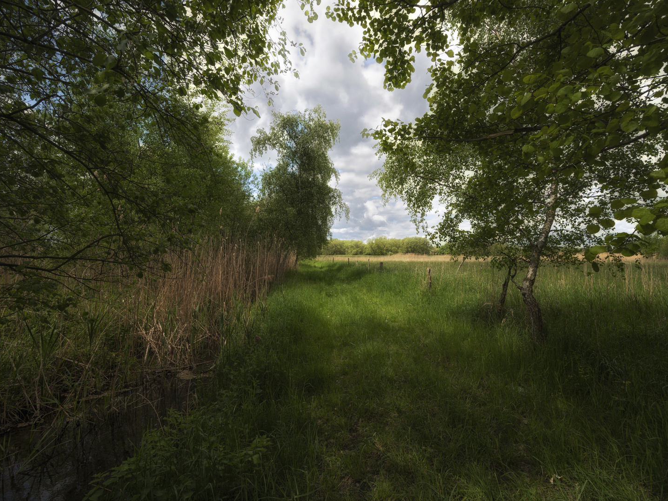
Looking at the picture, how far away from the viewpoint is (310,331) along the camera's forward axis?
4.85 metres

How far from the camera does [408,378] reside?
318 centimetres

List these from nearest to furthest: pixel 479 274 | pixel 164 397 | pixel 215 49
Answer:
pixel 215 49 < pixel 164 397 < pixel 479 274

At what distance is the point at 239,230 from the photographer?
7.51m

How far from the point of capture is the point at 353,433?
2.43 metres

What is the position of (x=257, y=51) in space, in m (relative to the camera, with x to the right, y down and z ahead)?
(-1.06, -2.82, 3.44)

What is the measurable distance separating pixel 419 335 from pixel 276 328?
279cm

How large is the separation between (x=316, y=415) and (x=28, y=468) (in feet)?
8.80

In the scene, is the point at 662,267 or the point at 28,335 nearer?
the point at 28,335

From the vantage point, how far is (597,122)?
146cm

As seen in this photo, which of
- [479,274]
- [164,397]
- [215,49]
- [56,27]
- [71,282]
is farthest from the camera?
[479,274]

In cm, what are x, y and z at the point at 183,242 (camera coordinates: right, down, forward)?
(-166, -9, 275)

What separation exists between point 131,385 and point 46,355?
103cm

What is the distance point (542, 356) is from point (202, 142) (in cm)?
531

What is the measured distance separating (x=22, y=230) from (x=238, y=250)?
159 inches

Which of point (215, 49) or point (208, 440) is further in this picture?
point (215, 49)

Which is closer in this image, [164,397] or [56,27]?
[56,27]

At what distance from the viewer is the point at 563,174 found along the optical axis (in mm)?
2403

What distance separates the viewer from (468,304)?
5.41 m

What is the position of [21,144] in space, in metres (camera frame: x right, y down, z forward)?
(-2.75, -0.93, 2.28)

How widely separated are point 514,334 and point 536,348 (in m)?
0.37

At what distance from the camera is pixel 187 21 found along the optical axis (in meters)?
2.40

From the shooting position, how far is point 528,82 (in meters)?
1.51
